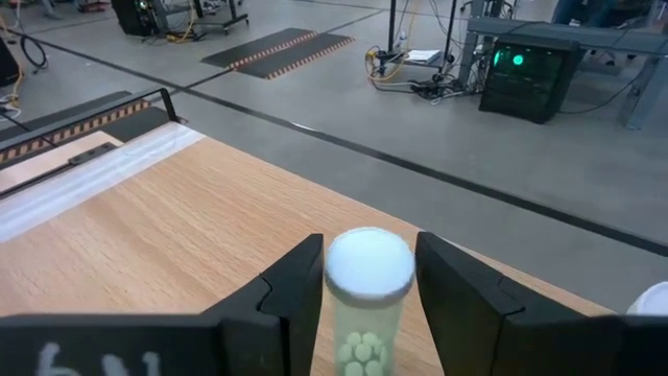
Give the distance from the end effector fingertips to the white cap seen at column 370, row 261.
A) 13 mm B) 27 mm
A
